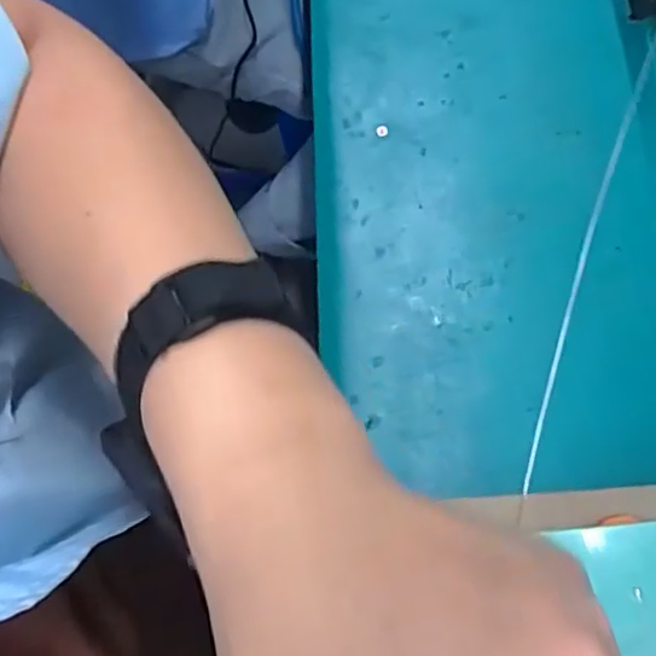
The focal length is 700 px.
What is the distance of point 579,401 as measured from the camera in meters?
0.335

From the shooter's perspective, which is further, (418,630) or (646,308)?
(646,308)

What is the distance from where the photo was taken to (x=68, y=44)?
296 mm

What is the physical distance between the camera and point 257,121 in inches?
39.42

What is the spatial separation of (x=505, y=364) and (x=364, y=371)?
69mm

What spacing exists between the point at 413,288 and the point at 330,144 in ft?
0.312

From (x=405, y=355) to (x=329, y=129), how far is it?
13.3 cm

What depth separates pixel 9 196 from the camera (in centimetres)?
27.4

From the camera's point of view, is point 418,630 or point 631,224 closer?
point 418,630

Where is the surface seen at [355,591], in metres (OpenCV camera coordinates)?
(0.008, 0.058, 0.168)

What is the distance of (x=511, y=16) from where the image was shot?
0.387 metres

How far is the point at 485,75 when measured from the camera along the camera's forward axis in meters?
0.380

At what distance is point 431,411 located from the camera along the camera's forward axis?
337mm

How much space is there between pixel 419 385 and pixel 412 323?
1.22 inches

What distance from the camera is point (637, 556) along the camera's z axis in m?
0.282

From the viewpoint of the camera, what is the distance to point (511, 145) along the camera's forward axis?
37.2cm

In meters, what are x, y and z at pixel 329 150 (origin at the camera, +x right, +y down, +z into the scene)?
(0.003, -0.100, 0.376)

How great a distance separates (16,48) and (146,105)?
54 mm

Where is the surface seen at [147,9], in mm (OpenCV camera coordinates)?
(-164, -300, 633)

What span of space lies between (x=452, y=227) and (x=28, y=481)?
0.725 ft
